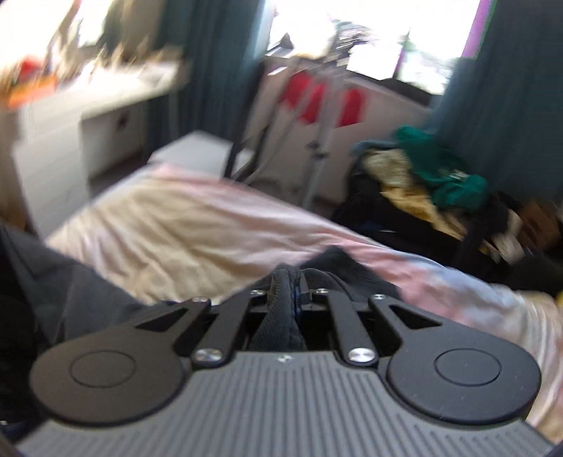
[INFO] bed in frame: Yes
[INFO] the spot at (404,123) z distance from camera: 144.6cm
